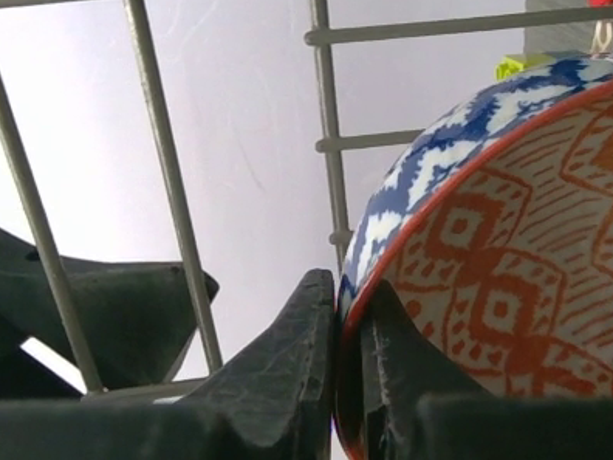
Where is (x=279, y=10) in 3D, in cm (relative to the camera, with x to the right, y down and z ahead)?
(-2.1, -18.1, 54.9)

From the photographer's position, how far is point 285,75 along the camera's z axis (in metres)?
0.572

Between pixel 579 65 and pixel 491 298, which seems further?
pixel 491 298

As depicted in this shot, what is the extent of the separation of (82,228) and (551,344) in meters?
0.533

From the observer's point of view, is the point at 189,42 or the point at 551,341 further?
the point at 189,42

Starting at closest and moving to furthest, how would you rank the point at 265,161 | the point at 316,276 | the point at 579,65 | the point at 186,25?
the point at 579,65 < the point at 316,276 < the point at 186,25 < the point at 265,161

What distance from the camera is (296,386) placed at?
8.5cm

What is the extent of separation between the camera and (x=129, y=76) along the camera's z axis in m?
0.570

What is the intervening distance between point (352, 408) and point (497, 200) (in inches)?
2.46

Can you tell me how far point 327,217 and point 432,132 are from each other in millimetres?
511

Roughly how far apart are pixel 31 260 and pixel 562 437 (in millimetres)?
233

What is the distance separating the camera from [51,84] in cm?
57.2

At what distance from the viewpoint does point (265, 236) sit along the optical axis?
2.089 ft

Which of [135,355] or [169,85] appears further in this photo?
[169,85]

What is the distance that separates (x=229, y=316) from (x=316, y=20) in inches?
20.95

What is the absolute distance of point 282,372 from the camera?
9.0 centimetres

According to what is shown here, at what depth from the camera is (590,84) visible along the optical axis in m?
0.107

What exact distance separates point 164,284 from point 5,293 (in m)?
0.069

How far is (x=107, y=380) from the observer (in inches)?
8.72

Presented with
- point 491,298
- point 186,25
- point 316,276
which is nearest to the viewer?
point 316,276

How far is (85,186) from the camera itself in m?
0.611

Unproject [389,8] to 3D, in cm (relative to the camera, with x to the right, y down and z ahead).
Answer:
(7.0, -18.5, 54.9)

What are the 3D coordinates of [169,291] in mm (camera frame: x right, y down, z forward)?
(-40, 18, 203)
